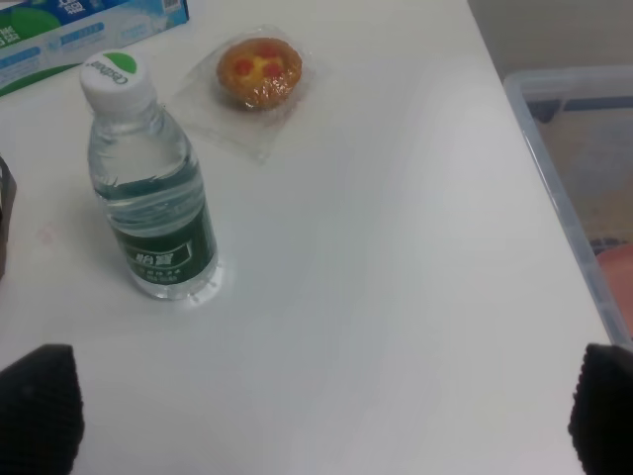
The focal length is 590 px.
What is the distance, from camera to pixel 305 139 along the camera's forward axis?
51.6 centimetres

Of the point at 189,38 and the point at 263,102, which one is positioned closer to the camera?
the point at 263,102

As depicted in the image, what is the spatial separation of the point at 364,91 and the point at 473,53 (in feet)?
0.396

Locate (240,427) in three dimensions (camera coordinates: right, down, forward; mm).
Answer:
(-45, 115, 370)

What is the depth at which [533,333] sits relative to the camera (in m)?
0.407

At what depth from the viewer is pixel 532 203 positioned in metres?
0.474

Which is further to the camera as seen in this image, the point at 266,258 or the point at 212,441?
the point at 266,258

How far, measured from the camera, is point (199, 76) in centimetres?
56.3

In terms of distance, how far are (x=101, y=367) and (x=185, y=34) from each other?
0.356 m

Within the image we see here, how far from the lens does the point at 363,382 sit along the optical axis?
387mm

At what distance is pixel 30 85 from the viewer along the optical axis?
0.549 metres

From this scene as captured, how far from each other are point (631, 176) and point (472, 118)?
29.3 cm

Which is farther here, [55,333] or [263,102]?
[263,102]

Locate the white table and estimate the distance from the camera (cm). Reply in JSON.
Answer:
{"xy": [397, 296], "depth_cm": 42.4}

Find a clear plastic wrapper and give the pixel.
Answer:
(261, 70)

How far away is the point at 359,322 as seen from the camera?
412 mm

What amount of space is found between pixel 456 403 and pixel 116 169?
247 millimetres

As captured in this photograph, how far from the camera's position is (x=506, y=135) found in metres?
0.518

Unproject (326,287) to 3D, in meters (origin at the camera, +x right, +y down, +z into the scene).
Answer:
(0.009, 0.033, 0.428)
